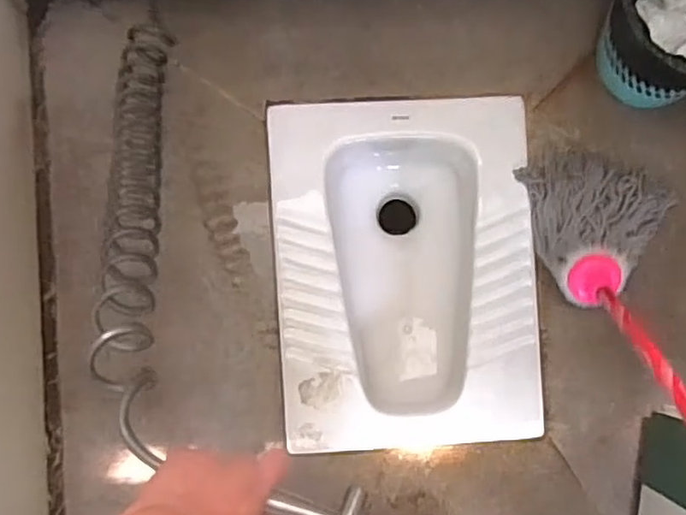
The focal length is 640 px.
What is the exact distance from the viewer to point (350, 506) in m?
0.509

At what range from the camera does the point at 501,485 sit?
1.005m

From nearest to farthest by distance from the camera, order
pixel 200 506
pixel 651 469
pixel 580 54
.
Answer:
1. pixel 200 506
2. pixel 651 469
3. pixel 580 54

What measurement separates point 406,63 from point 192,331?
1.829 feet

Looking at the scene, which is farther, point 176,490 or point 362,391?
point 362,391

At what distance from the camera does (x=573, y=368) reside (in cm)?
101.7

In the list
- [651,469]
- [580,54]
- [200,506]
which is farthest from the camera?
[580,54]

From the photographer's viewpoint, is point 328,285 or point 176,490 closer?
point 176,490

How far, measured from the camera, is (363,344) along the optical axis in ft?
3.628

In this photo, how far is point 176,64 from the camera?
3.554ft

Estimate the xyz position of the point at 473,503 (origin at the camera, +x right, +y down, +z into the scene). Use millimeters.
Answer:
(215, 403, 1004)

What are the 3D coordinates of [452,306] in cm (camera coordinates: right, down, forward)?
(19.8, 9.1, 113.1)

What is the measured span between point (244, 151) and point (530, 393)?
0.614 metres

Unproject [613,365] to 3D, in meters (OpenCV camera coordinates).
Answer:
(0.448, 0.179, 1.011)

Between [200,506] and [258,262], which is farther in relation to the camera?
[258,262]

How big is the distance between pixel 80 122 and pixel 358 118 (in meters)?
0.420

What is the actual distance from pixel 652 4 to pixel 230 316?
2.684 ft

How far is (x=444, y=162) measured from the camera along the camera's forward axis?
1.133 meters

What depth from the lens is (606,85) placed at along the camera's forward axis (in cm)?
102.8

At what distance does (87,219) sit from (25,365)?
0.239 m

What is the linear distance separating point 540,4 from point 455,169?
30.3 cm

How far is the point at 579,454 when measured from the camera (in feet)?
3.281

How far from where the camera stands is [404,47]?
108.3 cm
